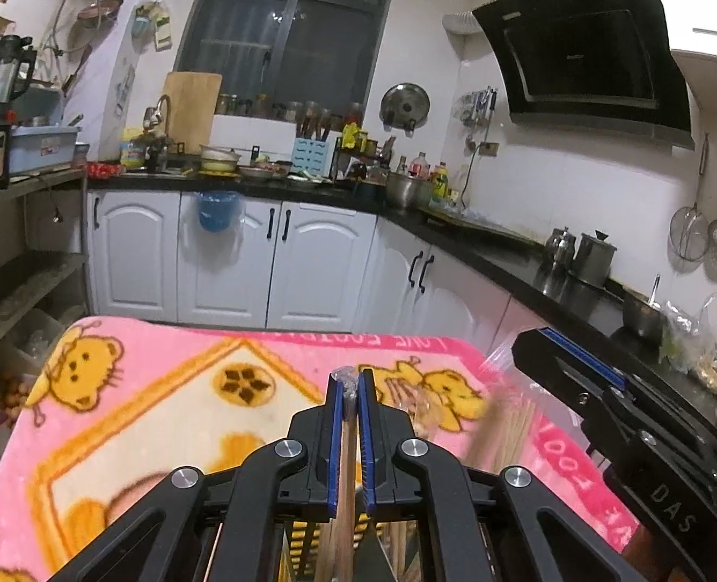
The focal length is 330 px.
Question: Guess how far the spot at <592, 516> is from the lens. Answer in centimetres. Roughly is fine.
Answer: 28 cm

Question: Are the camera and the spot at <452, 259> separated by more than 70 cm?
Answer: yes

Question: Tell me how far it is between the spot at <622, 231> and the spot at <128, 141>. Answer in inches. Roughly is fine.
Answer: 87 in

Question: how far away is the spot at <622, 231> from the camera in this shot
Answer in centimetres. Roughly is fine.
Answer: 86 cm

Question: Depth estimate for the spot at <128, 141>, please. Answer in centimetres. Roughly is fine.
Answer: 128 cm

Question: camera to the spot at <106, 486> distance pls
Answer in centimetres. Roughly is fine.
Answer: 21 cm

